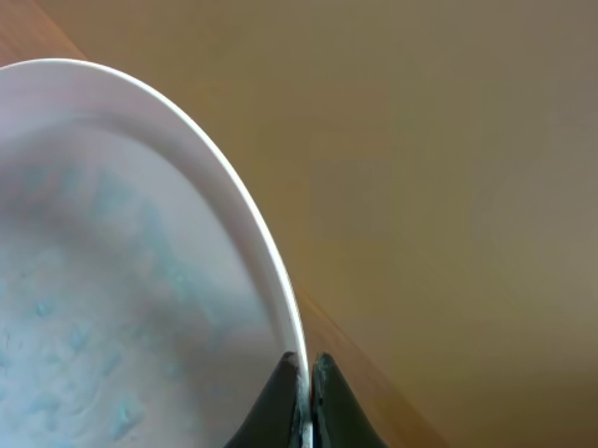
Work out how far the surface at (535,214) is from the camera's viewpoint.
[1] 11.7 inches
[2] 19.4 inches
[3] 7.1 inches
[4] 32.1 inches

2

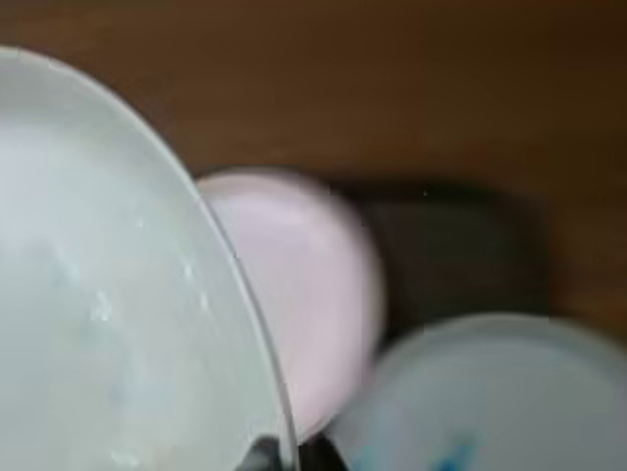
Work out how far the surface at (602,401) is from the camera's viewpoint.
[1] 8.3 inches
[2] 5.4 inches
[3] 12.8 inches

3

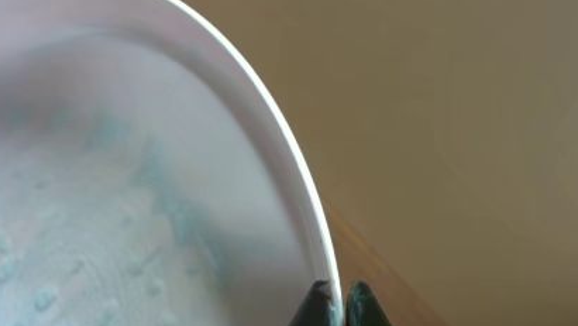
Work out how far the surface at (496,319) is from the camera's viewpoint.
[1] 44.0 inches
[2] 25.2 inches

2

